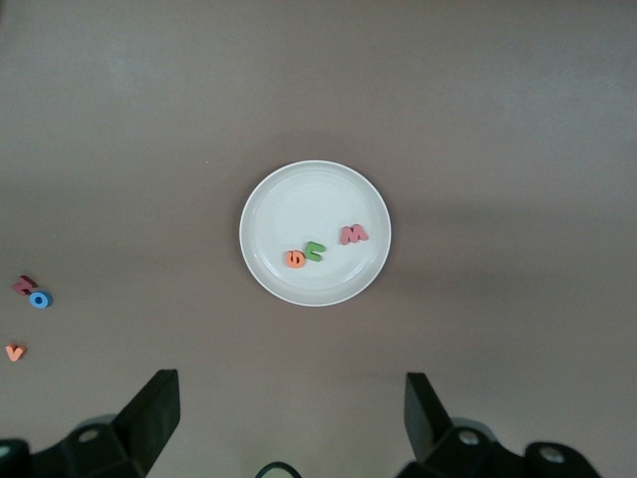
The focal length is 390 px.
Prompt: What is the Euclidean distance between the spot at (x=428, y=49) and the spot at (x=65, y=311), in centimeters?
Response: ~61.4 centimeters

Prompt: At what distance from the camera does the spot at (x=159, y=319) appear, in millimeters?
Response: ~564 millimeters

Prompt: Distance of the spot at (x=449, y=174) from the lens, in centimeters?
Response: ~50.9 centimeters

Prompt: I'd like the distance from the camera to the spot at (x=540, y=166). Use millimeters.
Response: ~508 millimeters

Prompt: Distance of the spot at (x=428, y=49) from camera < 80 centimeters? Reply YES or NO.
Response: YES

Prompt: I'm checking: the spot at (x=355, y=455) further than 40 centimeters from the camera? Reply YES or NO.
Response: YES

